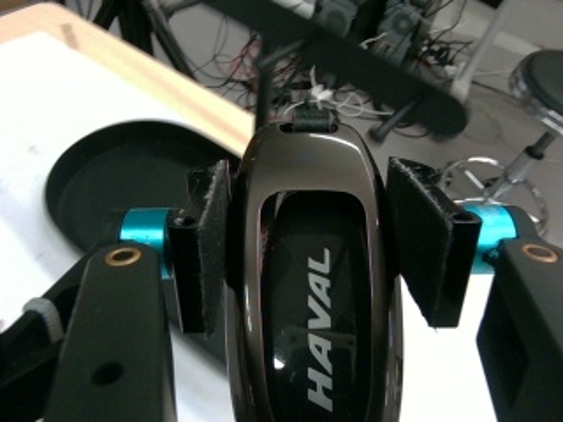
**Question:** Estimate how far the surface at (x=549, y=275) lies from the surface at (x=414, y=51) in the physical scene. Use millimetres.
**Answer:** about 1722 millimetres

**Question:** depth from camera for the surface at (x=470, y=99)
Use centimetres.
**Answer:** about 165.1 centimetres

